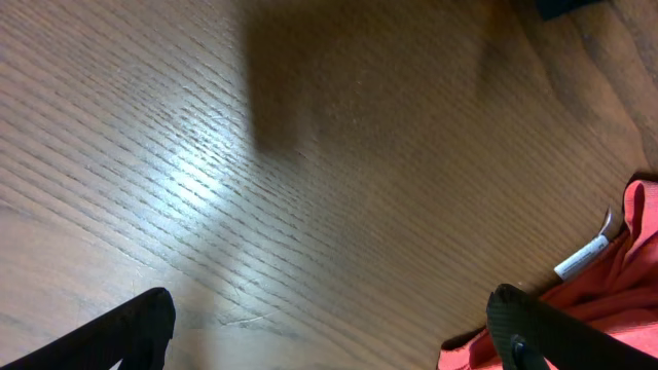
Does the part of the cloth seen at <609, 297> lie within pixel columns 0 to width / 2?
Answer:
No.
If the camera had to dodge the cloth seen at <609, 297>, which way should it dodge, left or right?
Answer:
Left.
